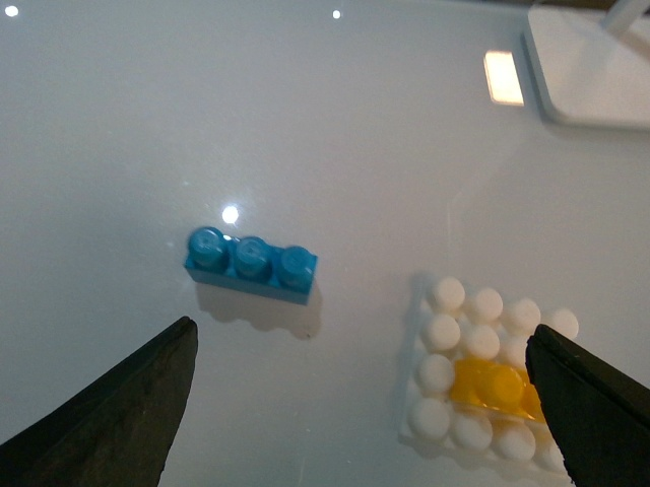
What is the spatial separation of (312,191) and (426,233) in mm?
109

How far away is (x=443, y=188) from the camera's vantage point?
386mm

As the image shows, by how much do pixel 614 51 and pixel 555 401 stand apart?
53.8 cm

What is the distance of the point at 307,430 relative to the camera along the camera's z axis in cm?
29.1

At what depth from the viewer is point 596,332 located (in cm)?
34.0

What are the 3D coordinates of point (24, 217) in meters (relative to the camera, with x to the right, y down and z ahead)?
(-0.251, -0.026, 0.337)

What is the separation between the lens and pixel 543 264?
1.185 feet

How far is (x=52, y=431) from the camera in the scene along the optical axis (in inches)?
2.47

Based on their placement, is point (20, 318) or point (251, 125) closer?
point (20, 318)

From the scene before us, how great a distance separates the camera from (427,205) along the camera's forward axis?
37.6 centimetres

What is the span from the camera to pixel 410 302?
1.101 feet

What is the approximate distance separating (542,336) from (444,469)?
23.9cm

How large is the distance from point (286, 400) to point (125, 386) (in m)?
0.241

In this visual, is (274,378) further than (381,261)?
No

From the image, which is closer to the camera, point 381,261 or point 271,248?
point 271,248

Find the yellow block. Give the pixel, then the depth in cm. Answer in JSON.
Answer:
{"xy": [488, 386], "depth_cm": 26.7}

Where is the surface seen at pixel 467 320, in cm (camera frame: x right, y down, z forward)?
(11.1, 5.5, 31.3)

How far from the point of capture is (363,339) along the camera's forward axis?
1.050ft
